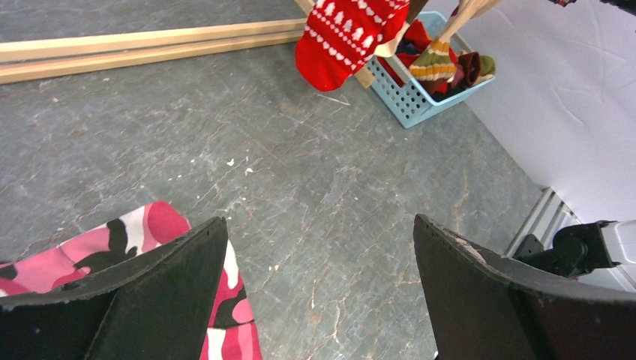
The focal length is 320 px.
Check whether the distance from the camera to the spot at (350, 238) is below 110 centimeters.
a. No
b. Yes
b
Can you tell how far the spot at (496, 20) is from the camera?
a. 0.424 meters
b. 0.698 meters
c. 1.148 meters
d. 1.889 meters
b
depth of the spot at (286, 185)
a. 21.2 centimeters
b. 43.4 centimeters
b
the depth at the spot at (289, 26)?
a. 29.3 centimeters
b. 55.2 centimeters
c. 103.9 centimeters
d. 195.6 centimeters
b
